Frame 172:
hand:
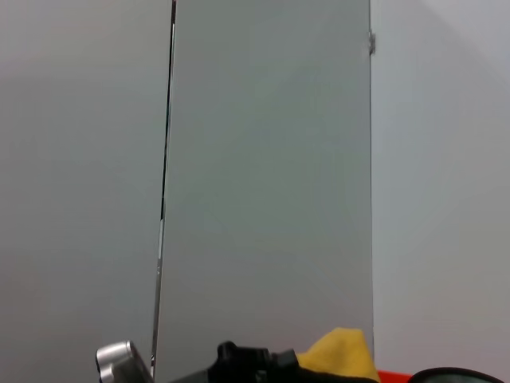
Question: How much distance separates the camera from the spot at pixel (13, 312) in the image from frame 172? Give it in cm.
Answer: 72.9

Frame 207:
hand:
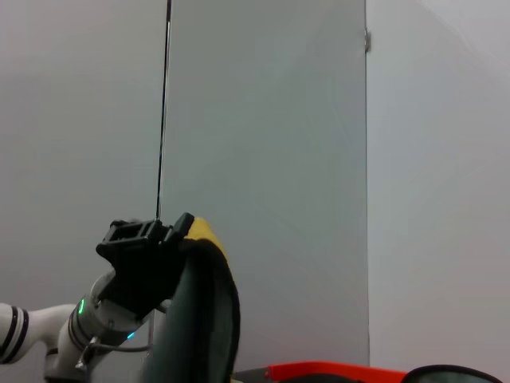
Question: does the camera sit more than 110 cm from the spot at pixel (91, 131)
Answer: no

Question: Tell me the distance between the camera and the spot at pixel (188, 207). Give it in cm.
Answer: 82.3

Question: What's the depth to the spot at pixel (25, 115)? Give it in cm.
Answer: 77.1

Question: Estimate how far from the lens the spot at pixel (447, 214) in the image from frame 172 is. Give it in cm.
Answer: 75.6

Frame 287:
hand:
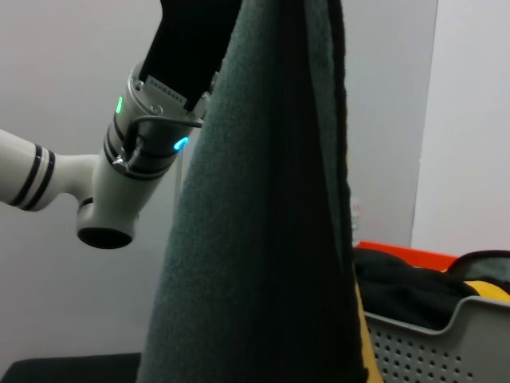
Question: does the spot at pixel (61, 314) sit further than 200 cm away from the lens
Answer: no

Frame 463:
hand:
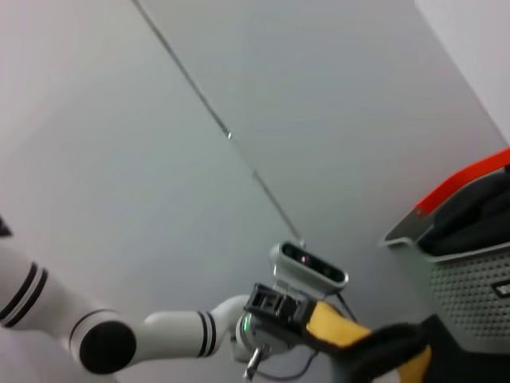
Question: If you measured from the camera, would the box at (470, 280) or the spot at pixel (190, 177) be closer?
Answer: box at (470, 280)

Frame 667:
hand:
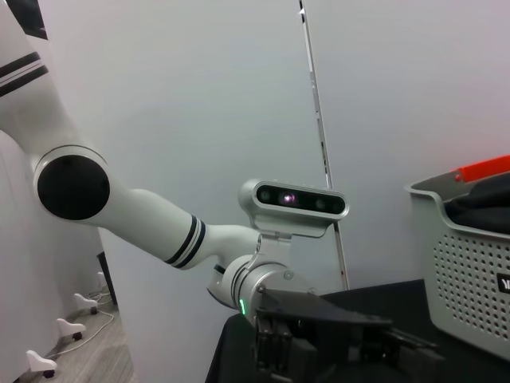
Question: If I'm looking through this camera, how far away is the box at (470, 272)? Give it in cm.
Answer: 55.1

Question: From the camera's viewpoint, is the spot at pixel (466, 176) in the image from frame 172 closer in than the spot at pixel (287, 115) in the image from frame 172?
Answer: yes

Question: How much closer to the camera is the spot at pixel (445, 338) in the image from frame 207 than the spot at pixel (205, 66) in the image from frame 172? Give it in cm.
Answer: 13.4

